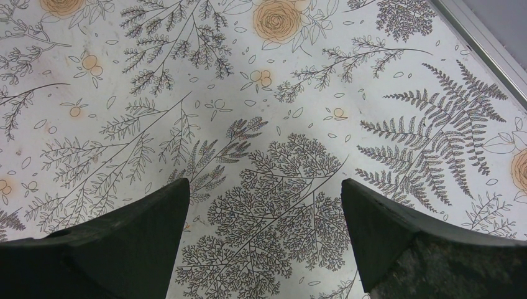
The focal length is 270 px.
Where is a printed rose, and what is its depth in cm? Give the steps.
Location: (277, 15)
Opposite edges: (253, 22), (300, 22)
Apparent size = 300 - 253 = 47 px
True size ≈ 3.8 cm
Distance = focal length × true size / apparent size = 270 × 3.8 / 47 = 21.8 cm
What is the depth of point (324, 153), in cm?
20.8
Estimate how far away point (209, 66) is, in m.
0.217
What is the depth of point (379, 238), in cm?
9.9
